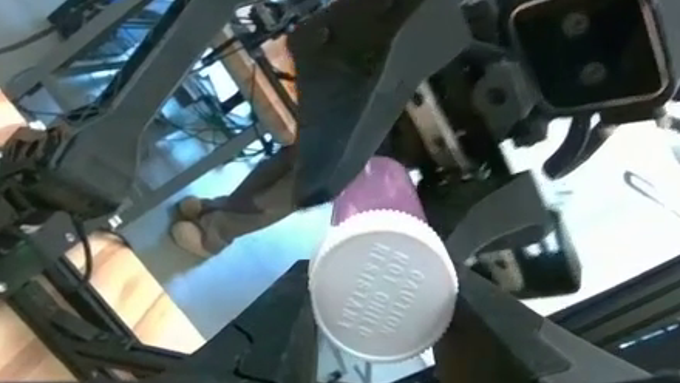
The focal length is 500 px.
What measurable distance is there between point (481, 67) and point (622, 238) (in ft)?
12.176

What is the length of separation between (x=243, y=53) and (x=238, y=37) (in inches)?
2.03

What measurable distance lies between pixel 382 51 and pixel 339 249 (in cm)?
9.2

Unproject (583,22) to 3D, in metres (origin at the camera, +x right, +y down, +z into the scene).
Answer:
(0.080, -0.056, 0.167)

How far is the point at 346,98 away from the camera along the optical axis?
0.147m

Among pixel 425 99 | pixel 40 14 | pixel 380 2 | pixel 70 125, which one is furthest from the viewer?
pixel 40 14

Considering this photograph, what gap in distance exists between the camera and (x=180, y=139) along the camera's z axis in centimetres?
245.6

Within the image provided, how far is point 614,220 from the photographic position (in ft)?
11.316

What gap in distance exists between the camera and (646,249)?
3313mm

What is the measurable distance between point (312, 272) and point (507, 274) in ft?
0.489

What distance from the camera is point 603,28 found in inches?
6.48

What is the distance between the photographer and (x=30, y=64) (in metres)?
1.898

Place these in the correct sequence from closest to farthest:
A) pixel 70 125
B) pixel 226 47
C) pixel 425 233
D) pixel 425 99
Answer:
pixel 425 233
pixel 425 99
pixel 70 125
pixel 226 47

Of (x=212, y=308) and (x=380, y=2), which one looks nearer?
(x=380, y=2)

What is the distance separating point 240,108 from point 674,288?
7.652 feet

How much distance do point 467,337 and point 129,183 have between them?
16.32 inches

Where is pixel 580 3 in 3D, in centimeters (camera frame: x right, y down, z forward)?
(7.7, -6.1, 16.4)

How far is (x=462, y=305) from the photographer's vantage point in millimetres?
83

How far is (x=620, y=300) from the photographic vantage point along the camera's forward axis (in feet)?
1.375

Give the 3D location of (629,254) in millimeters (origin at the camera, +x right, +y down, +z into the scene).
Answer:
(1905, 413, 3333)

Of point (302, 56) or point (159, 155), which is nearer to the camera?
point (302, 56)

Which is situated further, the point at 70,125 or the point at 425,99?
the point at 70,125

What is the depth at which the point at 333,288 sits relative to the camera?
0.282 feet
